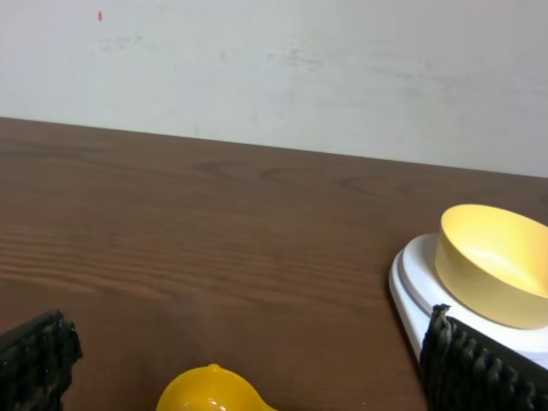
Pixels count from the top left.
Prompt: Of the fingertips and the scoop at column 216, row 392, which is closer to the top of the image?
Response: the fingertips

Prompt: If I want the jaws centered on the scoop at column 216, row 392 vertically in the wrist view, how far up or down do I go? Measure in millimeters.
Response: 129 mm down

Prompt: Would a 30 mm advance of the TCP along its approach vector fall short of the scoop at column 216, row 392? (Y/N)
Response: Y

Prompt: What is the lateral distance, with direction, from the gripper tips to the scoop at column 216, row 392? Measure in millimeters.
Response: 22 mm left

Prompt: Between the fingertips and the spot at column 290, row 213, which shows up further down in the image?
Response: the fingertips

